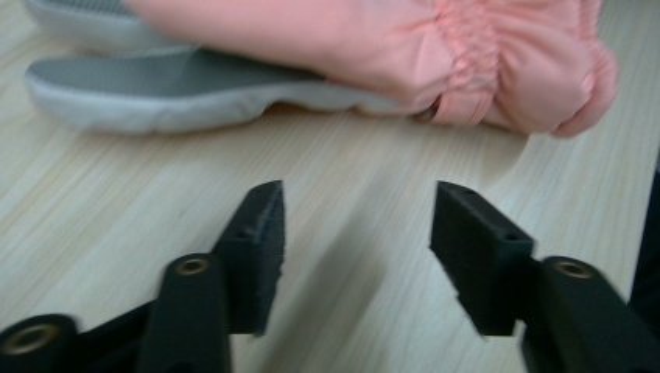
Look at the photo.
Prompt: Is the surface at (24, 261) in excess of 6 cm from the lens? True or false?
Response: True

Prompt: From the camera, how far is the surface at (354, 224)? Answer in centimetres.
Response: Around 13.1 cm

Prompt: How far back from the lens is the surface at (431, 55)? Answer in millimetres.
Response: Around 124 mm

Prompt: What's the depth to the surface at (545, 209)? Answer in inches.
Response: Around 5.7 in

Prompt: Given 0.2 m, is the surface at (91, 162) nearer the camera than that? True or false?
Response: True

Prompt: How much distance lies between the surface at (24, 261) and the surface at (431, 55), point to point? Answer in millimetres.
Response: Around 157 mm

